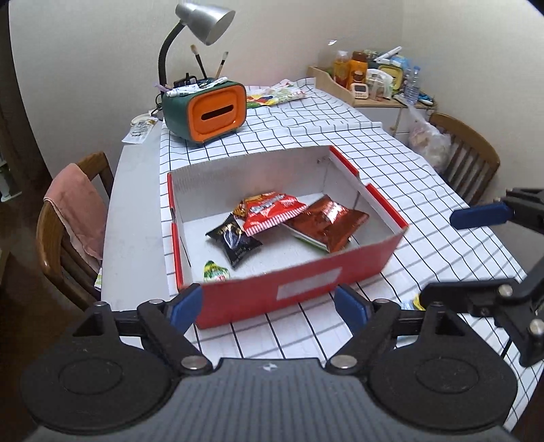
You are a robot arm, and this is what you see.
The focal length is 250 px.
Q: Estimate the distance from the camera to the red cardboard box located at 340,272. Answer in mm. Digits only.
A: 296
Q: For this image, determine the depth of the orange-and-green desk organiser located at 211,108. Answer in mm. Digits only.
A: 571
Q: Now determine: the black bag located at 235,239 or the point at 69,309, which is farther from the camera?
A: point at 69,309
Q: Say the depth of the flowered cloth located at 272,93. Answer in mm. Digits only.
A: 863
Q: How far back from the lens is the grey lamp located at 203,20 (mm)? Digits only.
A: 519
Q: How far is the orange-and-green desk organiser located at 211,108 located from the flowered cloth located at 272,93 (mm)? Digits only.
A: 391
Q: Find which of the small blue-yellow packet located at 411,302 and the cluttered shelf located at 370,81 lies farther from the camera.
A: cluttered shelf
